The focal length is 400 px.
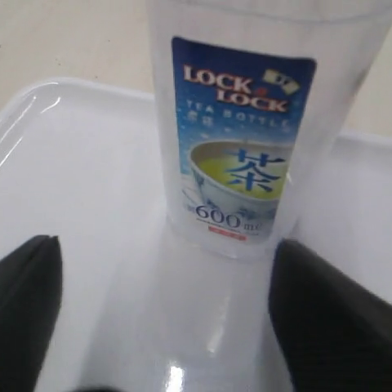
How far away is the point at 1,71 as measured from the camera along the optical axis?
28.5 centimetres

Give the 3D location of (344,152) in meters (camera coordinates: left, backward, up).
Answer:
(-0.084, -0.236, 0.025)

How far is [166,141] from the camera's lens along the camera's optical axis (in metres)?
0.146

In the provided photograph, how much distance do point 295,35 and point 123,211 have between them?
0.460 ft

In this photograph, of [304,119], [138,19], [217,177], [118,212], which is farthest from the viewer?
[138,19]

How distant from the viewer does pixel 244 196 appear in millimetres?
149

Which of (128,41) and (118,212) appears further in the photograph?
(128,41)

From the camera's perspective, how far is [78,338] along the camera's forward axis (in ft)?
0.571

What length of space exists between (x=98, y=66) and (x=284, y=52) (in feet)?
0.720

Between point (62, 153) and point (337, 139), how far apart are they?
162mm

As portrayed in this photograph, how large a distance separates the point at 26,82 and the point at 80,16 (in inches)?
3.50

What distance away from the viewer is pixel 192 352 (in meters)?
0.172

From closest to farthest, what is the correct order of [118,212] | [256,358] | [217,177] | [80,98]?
[217,177] < [256,358] < [118,212] < [80,98]

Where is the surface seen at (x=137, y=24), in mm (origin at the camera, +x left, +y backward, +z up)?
(47, -320, 139)

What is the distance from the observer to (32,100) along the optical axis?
0.854 feet

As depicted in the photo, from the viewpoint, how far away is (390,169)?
0.751 feet

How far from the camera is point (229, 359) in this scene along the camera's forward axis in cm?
17.1

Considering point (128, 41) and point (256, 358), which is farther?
point (128, 41)

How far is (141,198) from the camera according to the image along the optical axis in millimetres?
217

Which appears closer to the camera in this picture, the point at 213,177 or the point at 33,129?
the point at 213,177

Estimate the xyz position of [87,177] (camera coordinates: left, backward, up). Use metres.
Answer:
(0.062, -0.225, 0.010)

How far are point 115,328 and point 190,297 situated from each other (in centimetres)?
3.6

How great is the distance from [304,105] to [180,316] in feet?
0.362
